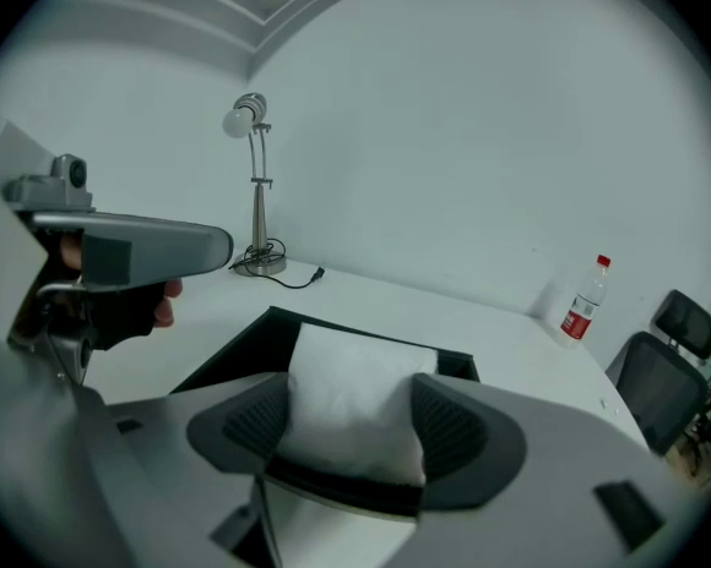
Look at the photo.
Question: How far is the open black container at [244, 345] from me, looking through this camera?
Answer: ~0.141 meters

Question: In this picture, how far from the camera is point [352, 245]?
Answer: ~0.536 meters

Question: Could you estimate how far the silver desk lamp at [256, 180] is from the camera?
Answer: ~0.397 meters

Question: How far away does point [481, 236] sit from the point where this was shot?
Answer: ~0.408 meters

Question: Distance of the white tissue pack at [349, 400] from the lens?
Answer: ~0.084 meters

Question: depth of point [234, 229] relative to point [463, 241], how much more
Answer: ~0.228 meters

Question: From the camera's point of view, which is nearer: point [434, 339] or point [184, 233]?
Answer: Point [184, 233]

